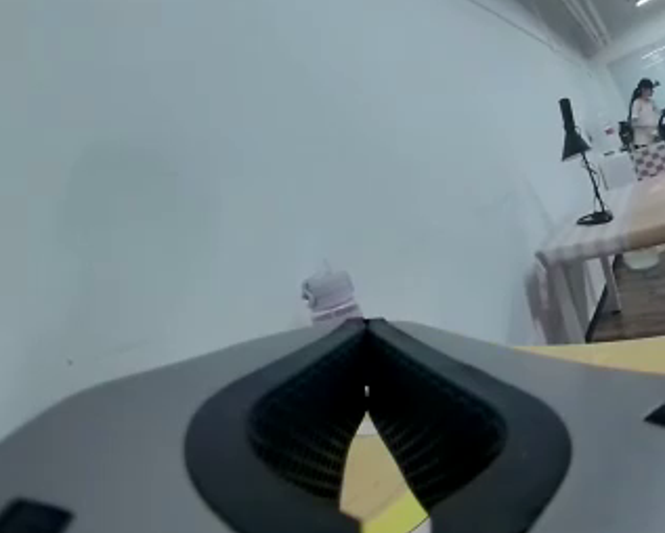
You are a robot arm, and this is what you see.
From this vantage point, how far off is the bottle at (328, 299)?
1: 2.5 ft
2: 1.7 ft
2
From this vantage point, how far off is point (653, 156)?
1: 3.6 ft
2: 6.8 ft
2
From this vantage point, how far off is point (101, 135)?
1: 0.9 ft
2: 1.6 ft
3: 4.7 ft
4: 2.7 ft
2
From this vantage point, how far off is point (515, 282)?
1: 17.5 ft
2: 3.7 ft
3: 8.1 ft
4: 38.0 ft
2
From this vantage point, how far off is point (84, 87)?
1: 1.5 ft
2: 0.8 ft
1
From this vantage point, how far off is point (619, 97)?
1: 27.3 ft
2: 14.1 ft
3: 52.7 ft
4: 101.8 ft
2
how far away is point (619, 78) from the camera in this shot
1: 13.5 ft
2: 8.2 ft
1
